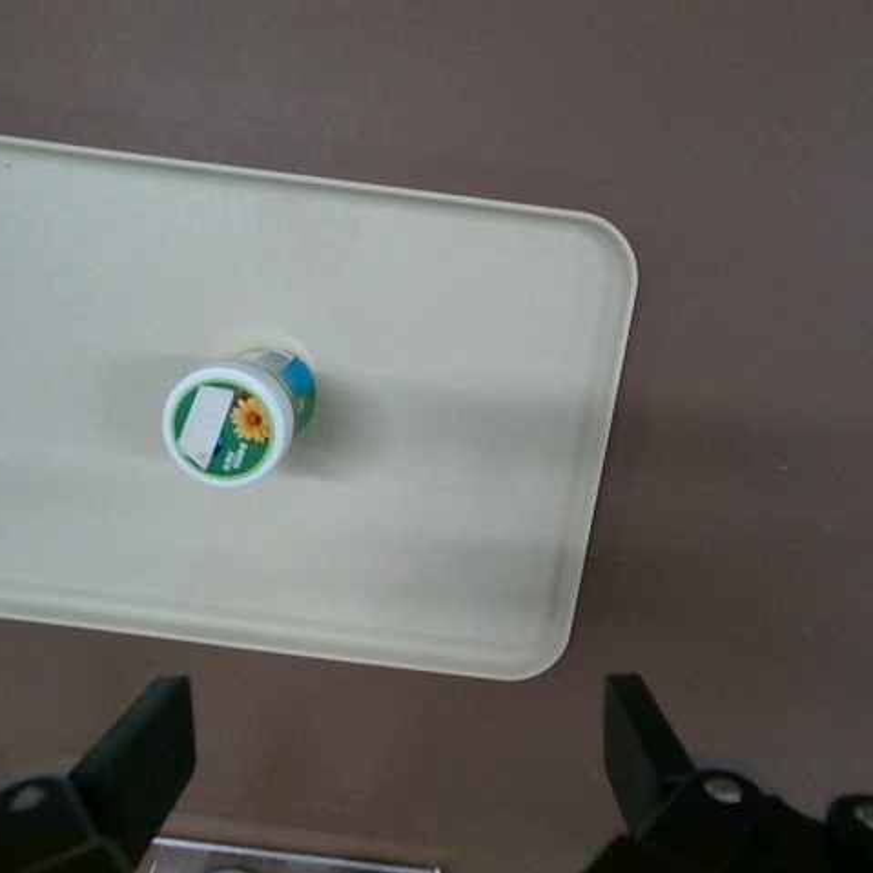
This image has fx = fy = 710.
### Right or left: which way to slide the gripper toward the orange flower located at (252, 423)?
Left

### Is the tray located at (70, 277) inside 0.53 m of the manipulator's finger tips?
Yes

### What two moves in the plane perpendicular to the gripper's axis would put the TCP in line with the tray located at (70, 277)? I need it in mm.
Left 192 mm, up 110 mm

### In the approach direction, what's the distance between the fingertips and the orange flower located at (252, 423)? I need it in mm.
159 mm

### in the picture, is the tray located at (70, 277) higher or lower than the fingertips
Higher

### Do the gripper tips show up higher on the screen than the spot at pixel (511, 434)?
No

